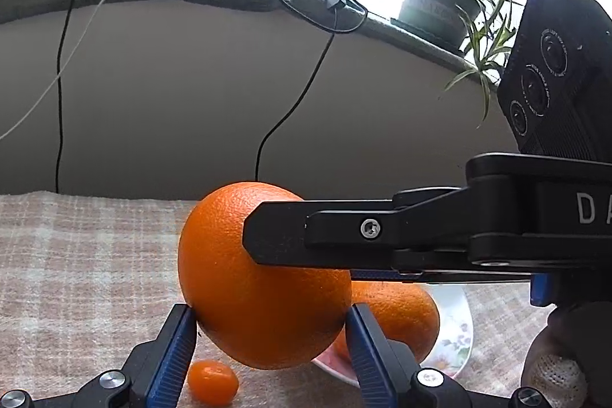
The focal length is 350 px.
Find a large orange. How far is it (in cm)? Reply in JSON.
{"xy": [267, 316], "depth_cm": 10.5}
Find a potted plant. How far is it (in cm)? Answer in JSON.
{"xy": [445, 3], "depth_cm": 43.0}
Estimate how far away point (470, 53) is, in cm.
50.5
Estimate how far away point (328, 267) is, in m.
0.09
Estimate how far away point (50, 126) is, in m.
0.32
